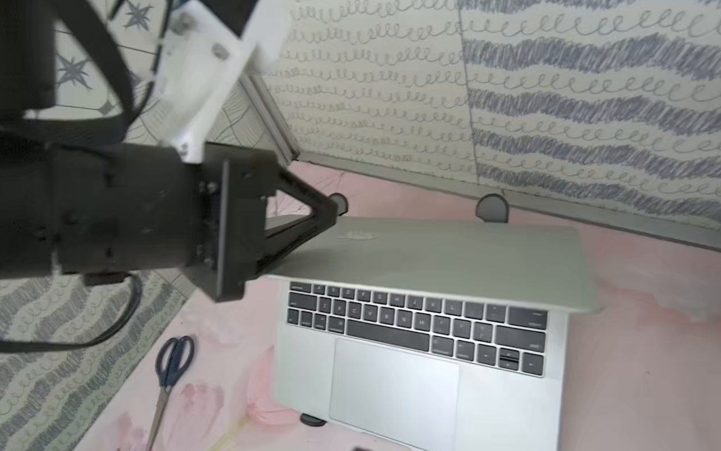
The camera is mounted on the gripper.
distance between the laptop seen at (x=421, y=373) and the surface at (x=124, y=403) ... 17.9 inches.
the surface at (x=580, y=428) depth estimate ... 13.7 inches.
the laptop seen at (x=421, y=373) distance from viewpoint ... 14.7 inches.
